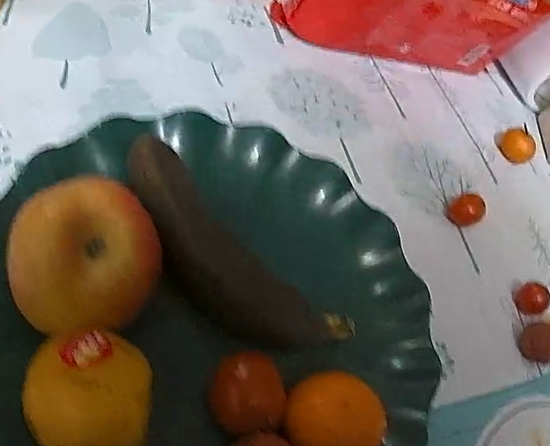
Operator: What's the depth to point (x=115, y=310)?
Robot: approximately 172 mm
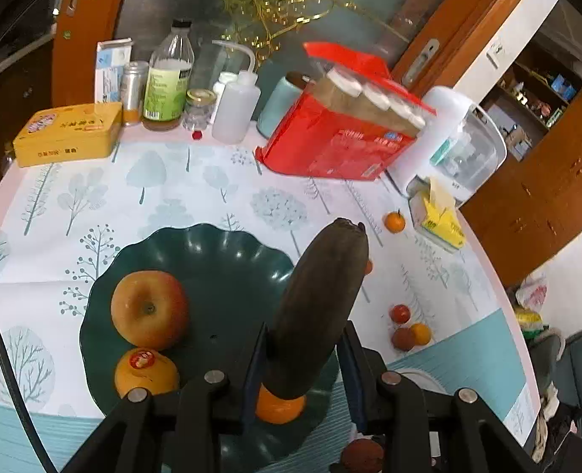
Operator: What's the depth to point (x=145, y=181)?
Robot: approximately 308 mm
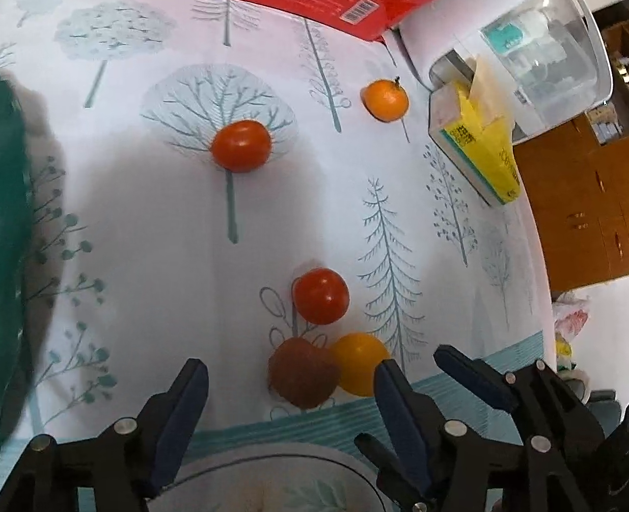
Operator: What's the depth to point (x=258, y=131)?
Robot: approximately 146 mm
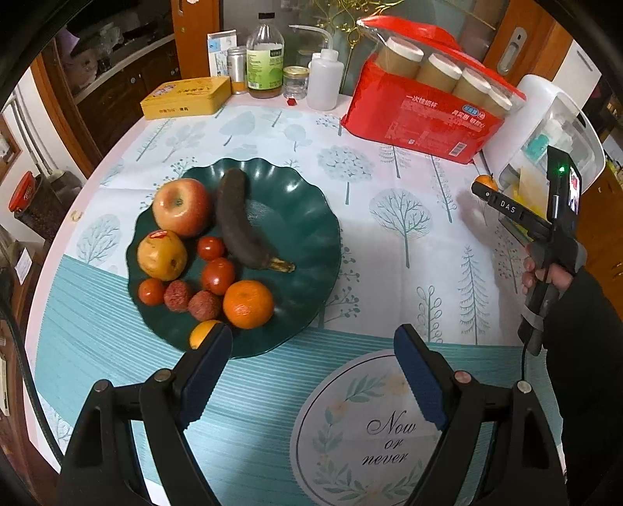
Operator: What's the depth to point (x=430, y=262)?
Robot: approximately 285 mm
